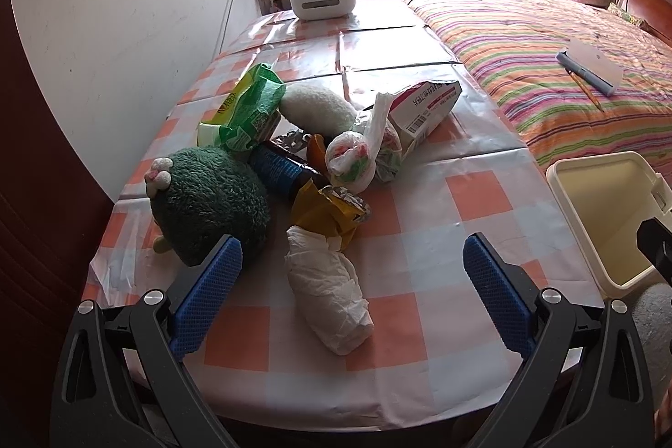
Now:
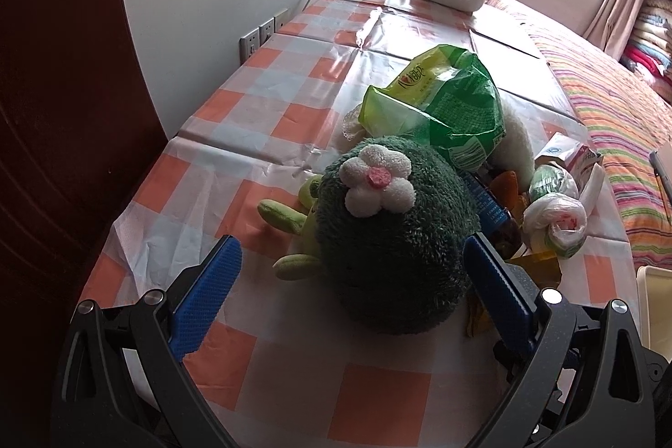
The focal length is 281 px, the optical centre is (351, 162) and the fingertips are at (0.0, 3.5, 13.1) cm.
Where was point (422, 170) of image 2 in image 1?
[181, 162]
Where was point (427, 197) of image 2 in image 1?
[180, 176]
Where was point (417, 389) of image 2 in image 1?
[260, 320]
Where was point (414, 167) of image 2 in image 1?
[175, 162]
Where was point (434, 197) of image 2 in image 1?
[184, 175]
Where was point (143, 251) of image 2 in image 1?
[106, 272]
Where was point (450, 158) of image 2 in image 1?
[228, 146]
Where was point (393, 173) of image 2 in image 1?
[159, 170]
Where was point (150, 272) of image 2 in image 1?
[110, 282]
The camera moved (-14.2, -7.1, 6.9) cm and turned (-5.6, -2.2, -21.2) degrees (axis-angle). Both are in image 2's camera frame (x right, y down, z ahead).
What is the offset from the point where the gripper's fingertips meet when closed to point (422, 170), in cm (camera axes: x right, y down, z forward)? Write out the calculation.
Match in image 1: (181, 162)
Lens distortion: too large to triangulate
Depth ≈ 12.5 cm
Right of the camera = (x - centre x) · depth / focal length = (422 - 351) · 12.5 / 281 = 3.2 cm
Down from the camera = (y - centre y) · depth / focal length = (170 - 162) · 12.5 / 281 = 0.4 cm
Offset = (right, down, depth) - fingertips = (3.2, 0.4, 12.5) - (0.0, 3.5, 13.1) = (3.2, -3.1, -0.6) cm
Between the fingers? no
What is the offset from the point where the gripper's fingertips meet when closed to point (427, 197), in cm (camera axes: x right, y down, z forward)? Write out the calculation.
Match in image 1: (180, 176)
Lens distortion: too large to triangulate
Depth ≈ 11.7 cm
Right of the camera = (x - centre x) · depth / focal length = (427 - 351) · 11.7 / 281 = 3.2 cm
Down from the camera = (y - centre y) · depth / focal length = (197 - 162) · 11.7 / 281 = 1.5 cm
Offset = (right, down, depth) - fingertips = (3.2, 1.5, 11.7) - (0.0, 3.5, 13.1) = (3.2, -2.0, -1.4) cm
Between the fingers? no
